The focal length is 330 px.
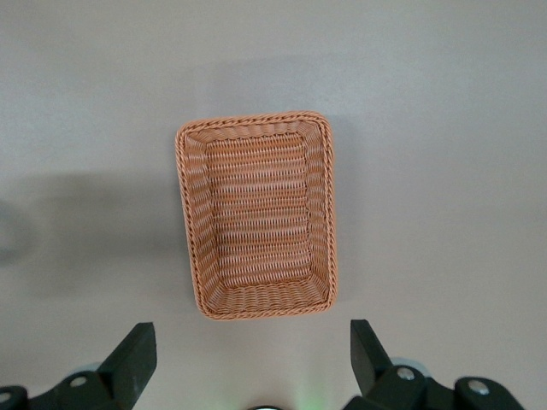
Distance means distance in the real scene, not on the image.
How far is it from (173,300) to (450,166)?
1.870 ft

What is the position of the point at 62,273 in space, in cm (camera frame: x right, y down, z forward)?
(-40.5, 12.9, 62.4)

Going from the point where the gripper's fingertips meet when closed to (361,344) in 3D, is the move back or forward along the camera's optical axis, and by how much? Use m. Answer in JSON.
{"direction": "back", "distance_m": 0.037}

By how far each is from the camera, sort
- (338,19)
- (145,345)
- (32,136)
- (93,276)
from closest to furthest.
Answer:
1. (145,345)
2. (338,19)
3. (32,136)
4. (93,276)

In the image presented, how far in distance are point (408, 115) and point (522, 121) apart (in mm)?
199

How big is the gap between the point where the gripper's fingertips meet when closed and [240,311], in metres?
0.431

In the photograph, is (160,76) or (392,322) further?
(392,322)

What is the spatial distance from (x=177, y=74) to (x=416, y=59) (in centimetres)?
39.9

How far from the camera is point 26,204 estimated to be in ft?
1.958

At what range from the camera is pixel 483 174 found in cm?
58.6

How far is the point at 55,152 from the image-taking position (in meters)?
0.577

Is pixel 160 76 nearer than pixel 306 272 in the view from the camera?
Yes

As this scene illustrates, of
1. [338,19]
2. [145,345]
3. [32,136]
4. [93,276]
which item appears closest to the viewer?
[145,345]

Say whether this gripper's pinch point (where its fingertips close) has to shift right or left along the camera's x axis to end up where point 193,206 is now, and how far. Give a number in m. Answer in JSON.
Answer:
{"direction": "left", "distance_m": 0.123}

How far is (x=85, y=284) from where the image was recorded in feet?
2.065

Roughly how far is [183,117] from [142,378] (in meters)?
0.497

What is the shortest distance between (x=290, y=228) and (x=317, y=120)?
0.198 m

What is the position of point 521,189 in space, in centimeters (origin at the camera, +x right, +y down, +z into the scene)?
(44.5, -3.1, 59.2)

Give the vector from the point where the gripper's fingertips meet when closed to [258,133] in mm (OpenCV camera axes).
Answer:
(-17, -181, 386)

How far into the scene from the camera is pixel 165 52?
54.2cm

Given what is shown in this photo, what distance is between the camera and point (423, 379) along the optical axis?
0.101 meters

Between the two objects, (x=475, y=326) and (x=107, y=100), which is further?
(x=475, y=326)

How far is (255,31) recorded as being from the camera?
0.535 m

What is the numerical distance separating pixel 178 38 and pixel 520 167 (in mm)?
632

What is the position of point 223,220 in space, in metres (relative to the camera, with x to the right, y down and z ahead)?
(-0.093, 0.026, 0.593)

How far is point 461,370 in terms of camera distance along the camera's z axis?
0.673 m

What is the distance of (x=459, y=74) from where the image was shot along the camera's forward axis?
0.551m
